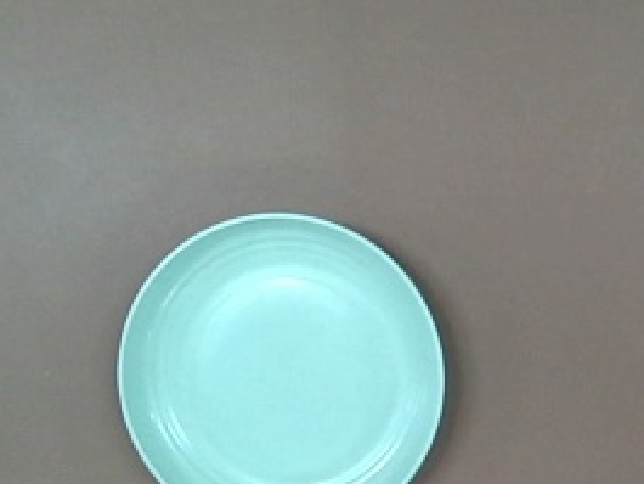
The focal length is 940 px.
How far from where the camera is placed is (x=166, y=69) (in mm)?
611

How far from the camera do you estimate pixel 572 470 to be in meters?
0.56

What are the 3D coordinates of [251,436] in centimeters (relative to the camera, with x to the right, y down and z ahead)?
(-4.4, 12.2, 59.4)

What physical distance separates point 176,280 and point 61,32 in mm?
169

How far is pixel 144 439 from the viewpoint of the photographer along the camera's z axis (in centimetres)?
58.9

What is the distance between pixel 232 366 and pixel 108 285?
94 millimetres

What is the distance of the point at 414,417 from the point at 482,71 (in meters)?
0.21

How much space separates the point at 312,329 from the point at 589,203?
0.19 m

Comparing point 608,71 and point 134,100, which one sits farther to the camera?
point 134,100

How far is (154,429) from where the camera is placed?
0.59 m

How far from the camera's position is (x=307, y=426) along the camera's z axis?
58.8cm

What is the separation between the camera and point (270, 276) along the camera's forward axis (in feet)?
1.94

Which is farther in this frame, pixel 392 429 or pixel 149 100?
pixel 149 100

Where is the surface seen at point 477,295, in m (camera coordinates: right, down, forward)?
(0.096, 0.033, 0.576)

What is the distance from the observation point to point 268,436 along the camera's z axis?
0.59 m

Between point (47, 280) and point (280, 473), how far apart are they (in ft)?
0.62

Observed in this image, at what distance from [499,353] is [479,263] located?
0.06 metres

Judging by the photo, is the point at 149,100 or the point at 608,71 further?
the point at 149,100

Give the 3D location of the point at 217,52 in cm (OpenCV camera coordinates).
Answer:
(-6.1, -11.4, 60.6)

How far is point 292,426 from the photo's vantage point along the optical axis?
23.21 inches

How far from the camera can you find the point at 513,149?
572mm
